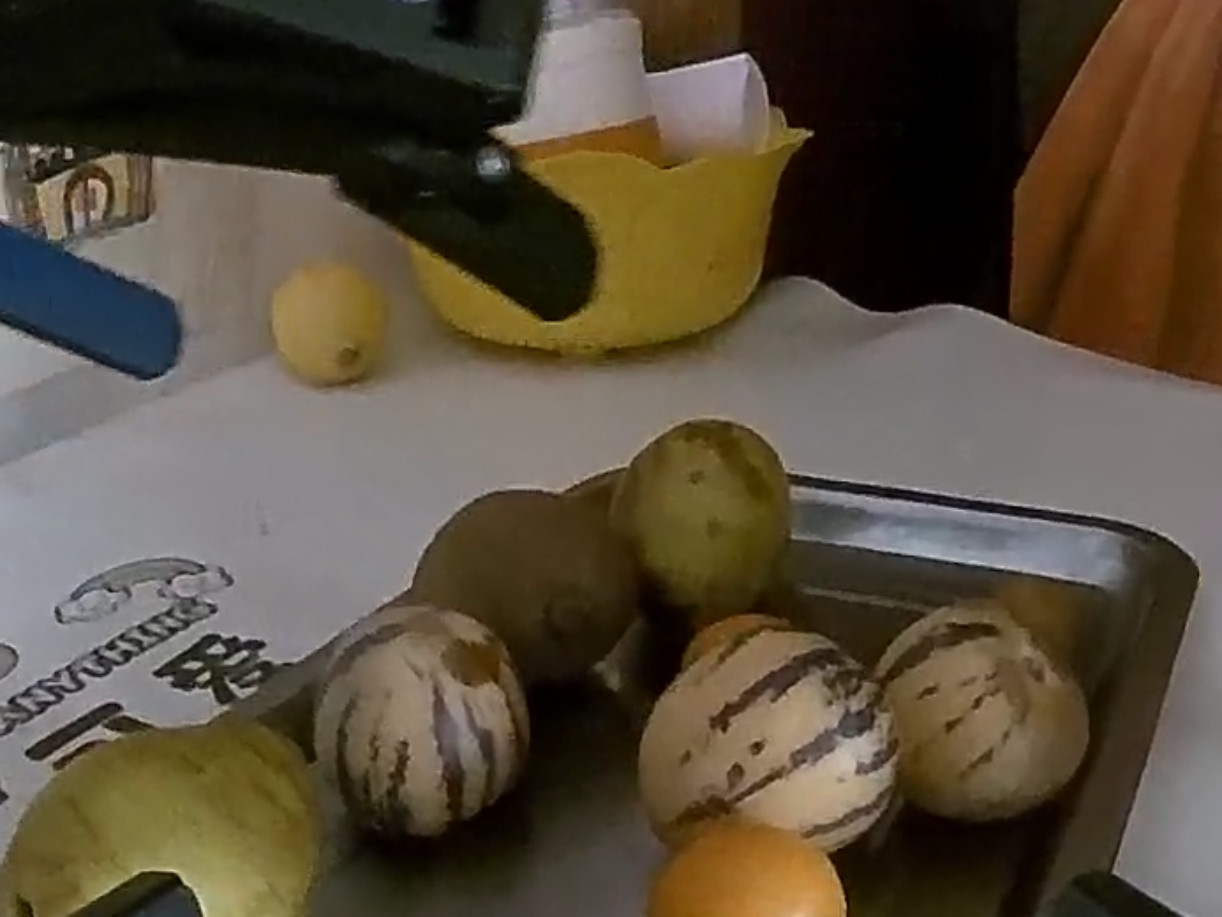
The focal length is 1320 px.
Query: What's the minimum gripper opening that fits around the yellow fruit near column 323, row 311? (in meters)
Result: 0.054
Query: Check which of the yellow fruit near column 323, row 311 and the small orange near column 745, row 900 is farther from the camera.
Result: yellow fruit
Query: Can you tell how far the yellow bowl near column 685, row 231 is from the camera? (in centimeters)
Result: 55.7
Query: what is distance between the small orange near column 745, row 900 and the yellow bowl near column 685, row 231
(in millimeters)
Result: 389
